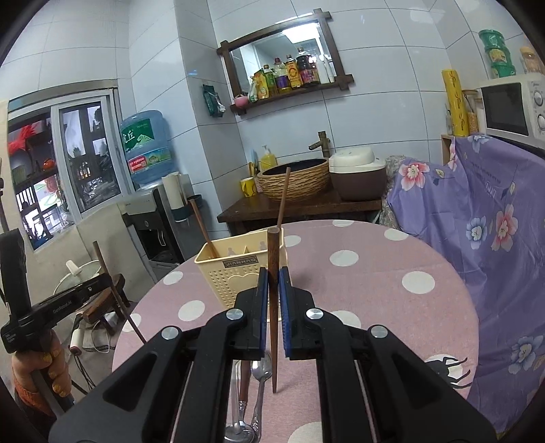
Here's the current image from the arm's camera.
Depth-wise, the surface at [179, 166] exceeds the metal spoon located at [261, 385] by 858 mm.
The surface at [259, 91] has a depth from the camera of 1055 mm.
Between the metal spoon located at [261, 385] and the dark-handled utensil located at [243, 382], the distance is 27 mm.
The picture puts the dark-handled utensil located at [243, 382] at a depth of 233 mm.
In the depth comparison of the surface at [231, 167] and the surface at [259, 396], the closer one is the surface at [259, 396].
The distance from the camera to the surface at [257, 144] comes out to 1295 mm.
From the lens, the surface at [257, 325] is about 69 mm away.
